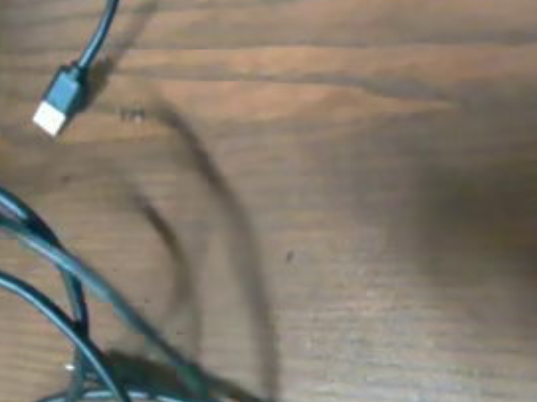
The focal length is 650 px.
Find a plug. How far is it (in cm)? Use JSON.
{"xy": [62, 103], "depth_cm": 27.3}
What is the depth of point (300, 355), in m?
0.210
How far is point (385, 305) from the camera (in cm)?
20.2
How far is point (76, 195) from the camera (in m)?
0.271
